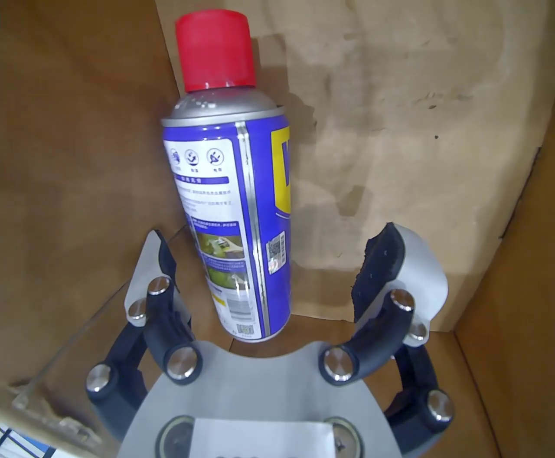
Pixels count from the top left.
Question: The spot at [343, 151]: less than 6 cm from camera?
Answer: No.

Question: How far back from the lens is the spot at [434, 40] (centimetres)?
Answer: Close to 9.1 cm.

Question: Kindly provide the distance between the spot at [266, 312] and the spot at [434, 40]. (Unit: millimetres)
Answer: Best guess: 175 mm.

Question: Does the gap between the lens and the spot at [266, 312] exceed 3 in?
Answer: Yes.

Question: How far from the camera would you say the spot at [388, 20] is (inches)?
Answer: Depth: 3.6 in.

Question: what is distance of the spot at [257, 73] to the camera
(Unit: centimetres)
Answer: Estimated at 11.6 cm.

